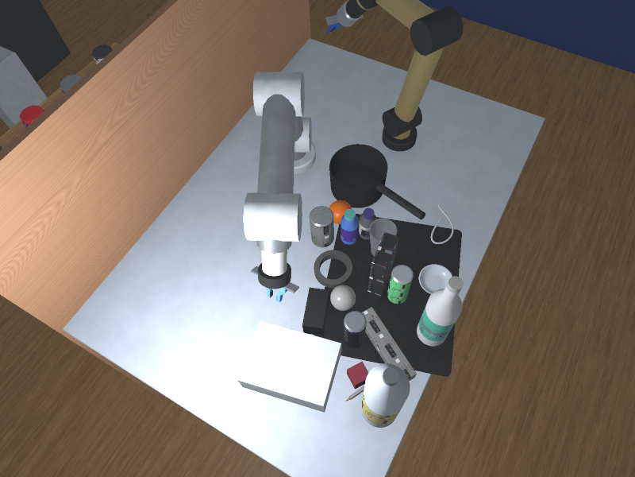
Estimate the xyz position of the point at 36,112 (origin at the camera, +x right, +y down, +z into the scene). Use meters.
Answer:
(-0.921, -0.412, 1.563)

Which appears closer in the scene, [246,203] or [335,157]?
[246,203]

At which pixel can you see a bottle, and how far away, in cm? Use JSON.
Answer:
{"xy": [349, 227], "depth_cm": 129.5}

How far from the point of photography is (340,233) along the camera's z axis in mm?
1356

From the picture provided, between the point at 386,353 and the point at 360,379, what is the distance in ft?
0.299

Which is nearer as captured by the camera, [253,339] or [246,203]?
[246,203]

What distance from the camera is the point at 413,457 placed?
1.864m

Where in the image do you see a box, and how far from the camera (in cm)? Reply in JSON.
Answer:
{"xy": [316, 312], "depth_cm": 120.9}

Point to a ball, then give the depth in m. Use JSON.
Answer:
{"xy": [343, 297], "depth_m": 1.222}

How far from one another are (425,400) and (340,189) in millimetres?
1067

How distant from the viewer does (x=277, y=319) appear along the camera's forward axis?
126.8cm

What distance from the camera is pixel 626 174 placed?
2.489 meters

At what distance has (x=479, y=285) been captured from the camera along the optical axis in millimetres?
2214

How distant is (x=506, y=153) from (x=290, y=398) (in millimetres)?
1005

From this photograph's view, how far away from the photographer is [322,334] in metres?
1.228

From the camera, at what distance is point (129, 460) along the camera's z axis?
1901 mm

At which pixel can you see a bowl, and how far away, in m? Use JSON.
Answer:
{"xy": [434, 277], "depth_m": 1.305}

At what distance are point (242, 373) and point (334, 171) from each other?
0.672 m

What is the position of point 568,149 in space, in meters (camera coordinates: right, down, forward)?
(1.360, -0.479, 2.586)

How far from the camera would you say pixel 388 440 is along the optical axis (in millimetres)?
1109

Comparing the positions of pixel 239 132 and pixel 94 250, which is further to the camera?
pixel 239 132
